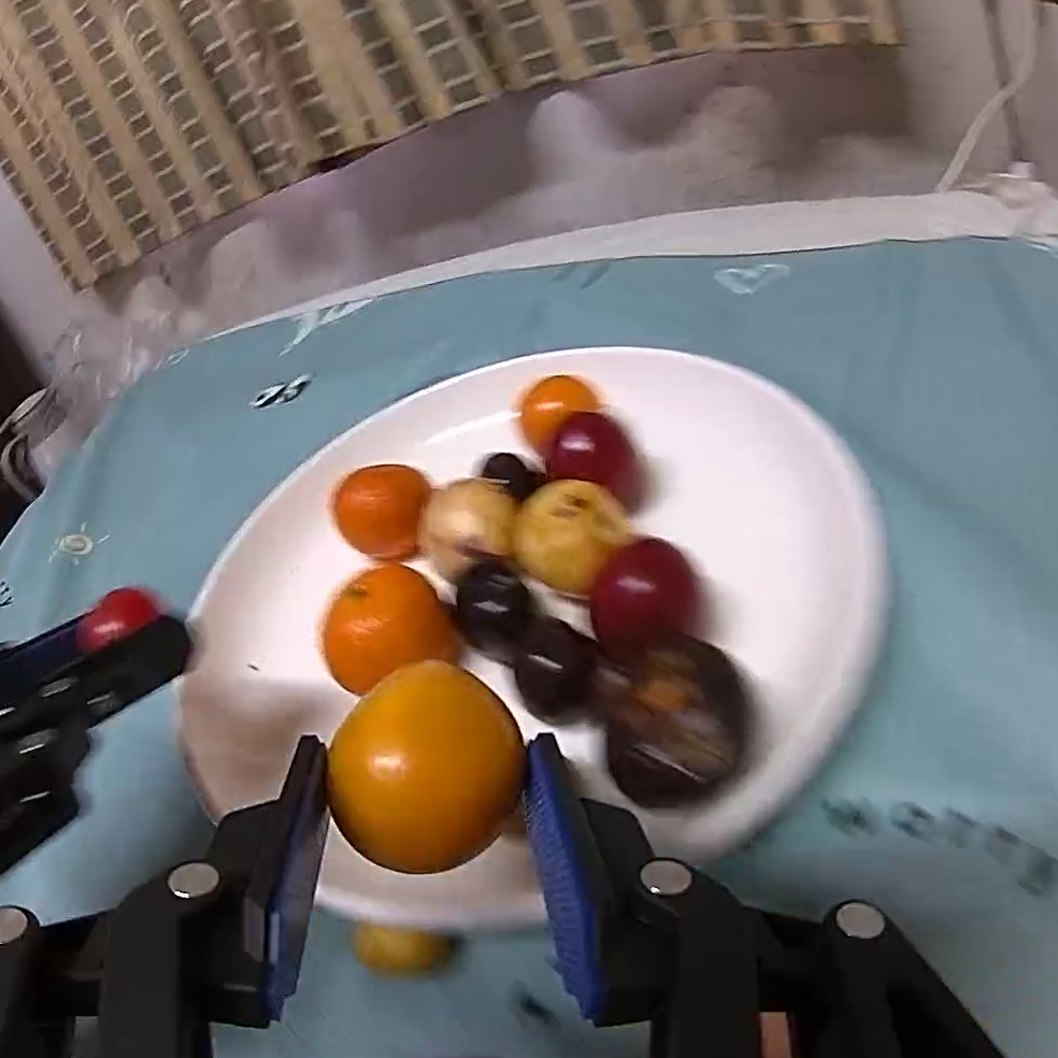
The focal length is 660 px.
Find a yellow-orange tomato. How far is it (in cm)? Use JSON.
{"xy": [426, 766], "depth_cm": 10.7}
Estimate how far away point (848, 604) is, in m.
0.156
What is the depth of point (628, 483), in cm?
23.3
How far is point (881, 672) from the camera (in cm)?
16.6
